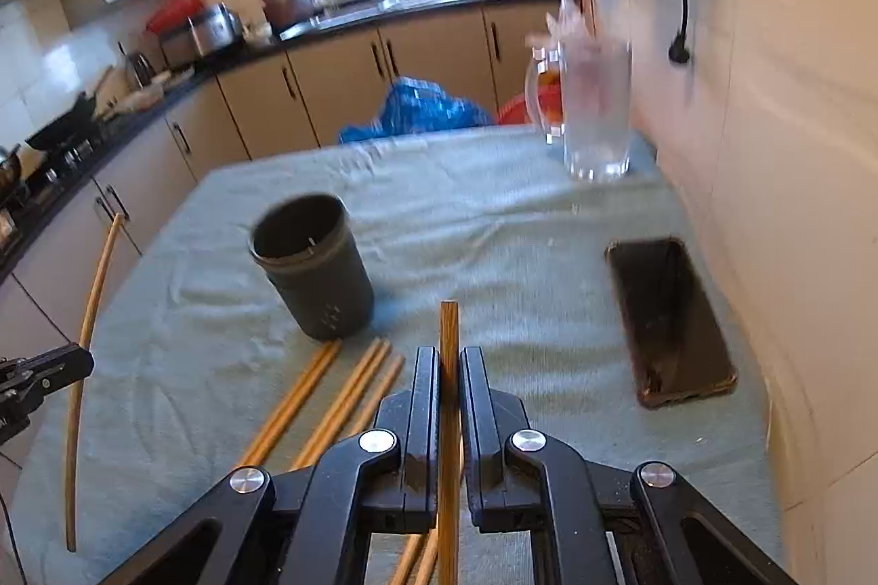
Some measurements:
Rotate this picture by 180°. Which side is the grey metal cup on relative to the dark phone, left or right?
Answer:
right
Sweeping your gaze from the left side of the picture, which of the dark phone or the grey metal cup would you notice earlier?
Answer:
the grey metal cup
